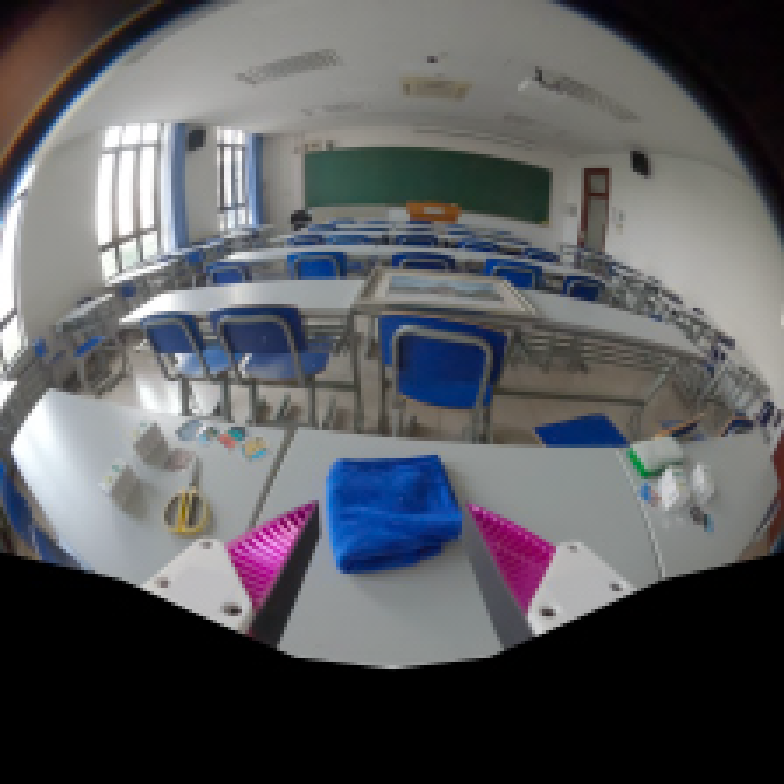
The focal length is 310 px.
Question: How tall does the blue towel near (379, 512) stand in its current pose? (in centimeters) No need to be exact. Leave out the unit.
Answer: 4

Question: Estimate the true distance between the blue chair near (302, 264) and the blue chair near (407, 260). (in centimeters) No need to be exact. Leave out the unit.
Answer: 68

